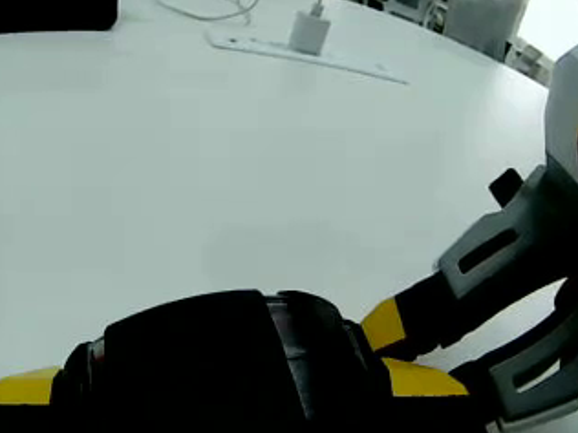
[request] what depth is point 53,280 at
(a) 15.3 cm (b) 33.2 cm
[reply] a
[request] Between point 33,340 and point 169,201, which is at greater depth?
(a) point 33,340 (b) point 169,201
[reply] b
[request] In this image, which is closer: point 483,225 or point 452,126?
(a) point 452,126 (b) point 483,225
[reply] b
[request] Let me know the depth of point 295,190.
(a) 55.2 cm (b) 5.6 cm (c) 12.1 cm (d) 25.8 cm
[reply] d
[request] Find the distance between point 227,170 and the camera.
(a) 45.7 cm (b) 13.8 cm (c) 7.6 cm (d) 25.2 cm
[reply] d
